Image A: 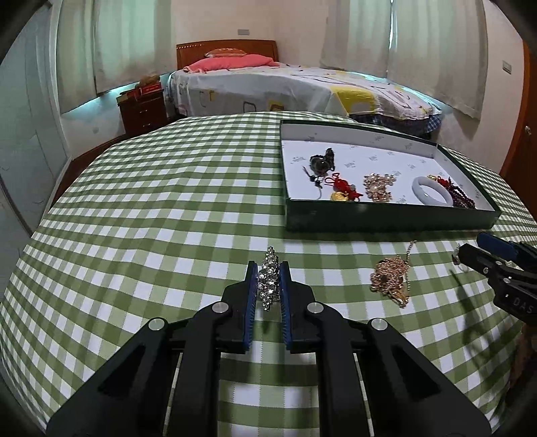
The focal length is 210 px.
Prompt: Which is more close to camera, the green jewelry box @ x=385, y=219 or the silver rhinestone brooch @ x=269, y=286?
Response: The silver rhinestone brooch

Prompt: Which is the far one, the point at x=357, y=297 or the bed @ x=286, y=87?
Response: The bed @ x=286, y=87

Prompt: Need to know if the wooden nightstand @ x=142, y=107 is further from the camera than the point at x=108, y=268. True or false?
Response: True

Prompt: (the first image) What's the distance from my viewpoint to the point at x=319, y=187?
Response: ~8.9 inches

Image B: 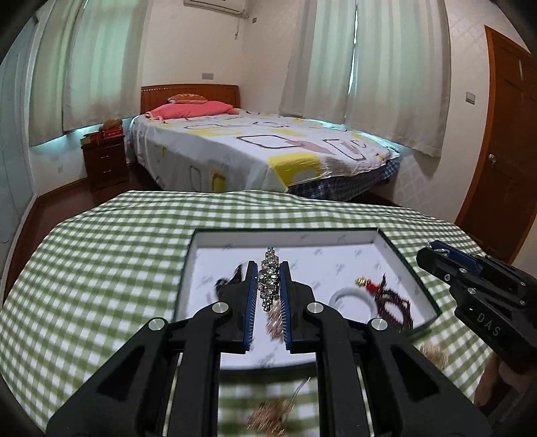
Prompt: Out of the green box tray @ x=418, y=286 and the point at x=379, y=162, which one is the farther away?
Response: The point at x=379, y=162

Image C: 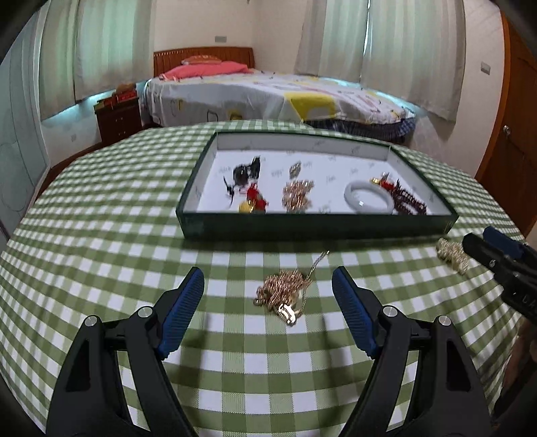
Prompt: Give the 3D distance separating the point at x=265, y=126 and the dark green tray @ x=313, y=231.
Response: ~13.5 inches

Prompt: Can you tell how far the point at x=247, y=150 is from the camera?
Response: ~13.2 inches

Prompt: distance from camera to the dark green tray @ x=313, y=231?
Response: ~7.1 inches

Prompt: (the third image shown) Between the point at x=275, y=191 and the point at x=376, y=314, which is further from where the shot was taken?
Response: The point at x=275, y=191

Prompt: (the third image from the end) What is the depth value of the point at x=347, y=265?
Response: ~6.0 inches

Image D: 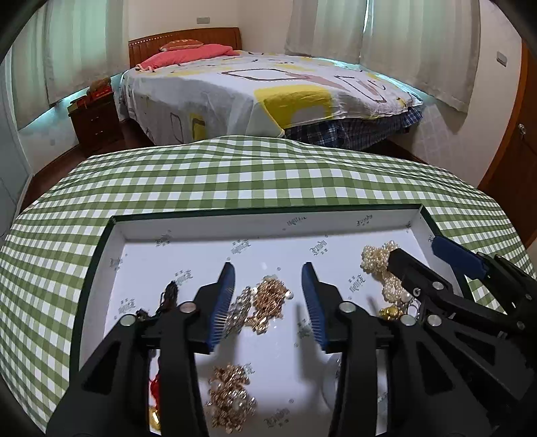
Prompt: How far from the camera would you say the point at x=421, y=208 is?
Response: ~7.4 inches

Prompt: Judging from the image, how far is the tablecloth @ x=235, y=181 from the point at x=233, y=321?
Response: ~6.4 inches

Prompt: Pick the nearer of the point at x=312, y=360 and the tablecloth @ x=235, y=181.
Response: The point at x=312, y=360

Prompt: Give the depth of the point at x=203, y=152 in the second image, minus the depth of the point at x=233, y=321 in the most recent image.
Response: 23.3 inches

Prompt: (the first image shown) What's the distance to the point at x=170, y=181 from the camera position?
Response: ~9.4 inches

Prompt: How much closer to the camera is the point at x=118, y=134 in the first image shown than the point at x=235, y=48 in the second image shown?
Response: 17.5 inches

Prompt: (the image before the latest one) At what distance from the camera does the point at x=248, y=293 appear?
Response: ~5.8 inches

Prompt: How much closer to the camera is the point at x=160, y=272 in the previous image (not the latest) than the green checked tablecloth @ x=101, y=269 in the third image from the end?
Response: 3.4 inches

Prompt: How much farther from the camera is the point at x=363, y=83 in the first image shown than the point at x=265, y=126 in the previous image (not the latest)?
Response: 17.2 inches

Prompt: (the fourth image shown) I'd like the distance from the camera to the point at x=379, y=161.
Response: ~13.8 inches

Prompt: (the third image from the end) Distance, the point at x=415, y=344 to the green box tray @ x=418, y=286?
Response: ~3.6 inches

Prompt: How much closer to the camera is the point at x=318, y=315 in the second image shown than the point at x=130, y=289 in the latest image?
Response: 2.8 inches

